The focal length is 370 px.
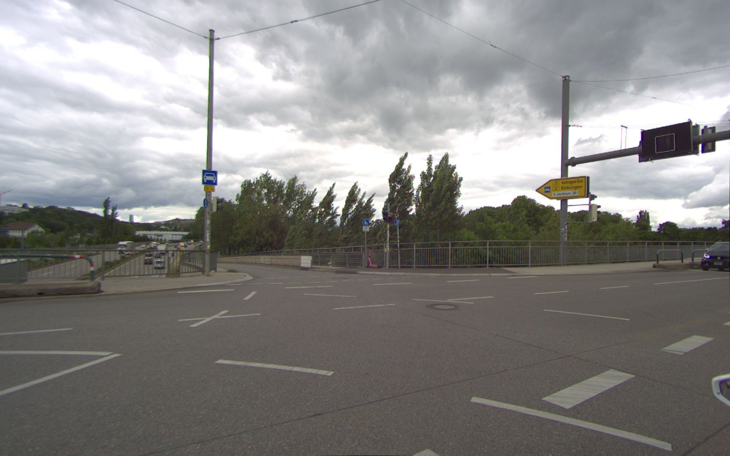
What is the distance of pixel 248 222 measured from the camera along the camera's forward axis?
52010 millimetres

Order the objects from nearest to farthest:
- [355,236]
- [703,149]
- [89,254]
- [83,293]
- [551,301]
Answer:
[551,301] < [83,293] < [89,254] < [703,149] < [355,236]

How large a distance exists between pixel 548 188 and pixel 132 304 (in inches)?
811

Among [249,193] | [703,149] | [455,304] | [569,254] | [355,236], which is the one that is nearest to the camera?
[455,304]

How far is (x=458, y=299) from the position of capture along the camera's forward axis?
9217mm

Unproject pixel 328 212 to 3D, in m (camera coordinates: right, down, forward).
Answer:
(-3.81, -1.70, 36.12)

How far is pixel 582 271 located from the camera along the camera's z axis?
16526mm

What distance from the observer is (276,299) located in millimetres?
9209

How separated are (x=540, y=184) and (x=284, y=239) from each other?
31.3m

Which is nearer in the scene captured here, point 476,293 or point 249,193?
point 476,293

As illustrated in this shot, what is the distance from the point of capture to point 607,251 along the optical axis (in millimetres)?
22806

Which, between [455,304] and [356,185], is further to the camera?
[356,185]

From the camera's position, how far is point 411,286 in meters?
11.8

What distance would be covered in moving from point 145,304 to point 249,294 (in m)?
2.40

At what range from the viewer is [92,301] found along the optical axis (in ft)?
29.0

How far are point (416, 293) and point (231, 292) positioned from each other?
16.8 ft

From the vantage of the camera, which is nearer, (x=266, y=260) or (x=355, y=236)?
(x=355, y=236)

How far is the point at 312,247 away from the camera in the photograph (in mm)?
35808

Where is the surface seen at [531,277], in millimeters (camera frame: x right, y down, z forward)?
(6207, 1711, 14171)

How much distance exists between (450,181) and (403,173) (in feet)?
18.3

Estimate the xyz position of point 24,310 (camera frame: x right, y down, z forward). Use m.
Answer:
(-7.11, 1.58, 7.75)

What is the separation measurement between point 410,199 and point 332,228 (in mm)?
12426

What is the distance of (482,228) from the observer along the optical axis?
3008 centimetres
